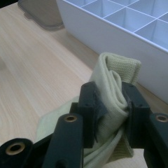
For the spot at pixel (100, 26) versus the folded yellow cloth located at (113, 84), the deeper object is the spot at pixel (100, 26).
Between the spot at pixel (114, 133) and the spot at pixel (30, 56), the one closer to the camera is the spot at pixel (114, 133).
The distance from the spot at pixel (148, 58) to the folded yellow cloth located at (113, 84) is 9.3 cm.
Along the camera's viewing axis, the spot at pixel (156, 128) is 6.0 cm out.
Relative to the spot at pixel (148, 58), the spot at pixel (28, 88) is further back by 8.4 cm.
